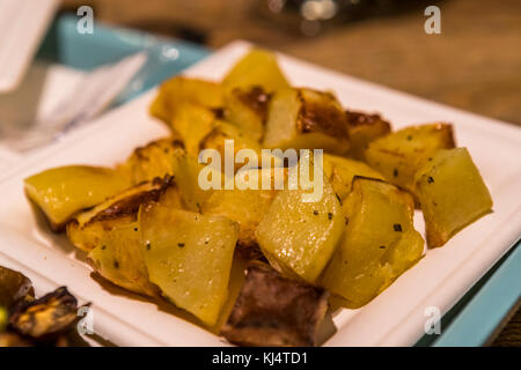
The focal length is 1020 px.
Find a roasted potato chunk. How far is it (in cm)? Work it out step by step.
Pixel: (373, 242)
Edge pixels: (352, 306), (393, 185)
Apparent size = √((393 − 352)² + (306 − 185)²) = 128 px
Physical size ≈ 4.2 cm
Depth = focal length × physical size ÷ apparent size = 1020 × 4.2 ÷ 128 = 33.5 cm
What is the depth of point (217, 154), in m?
0.369
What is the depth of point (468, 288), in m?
0.327
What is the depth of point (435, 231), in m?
0.351
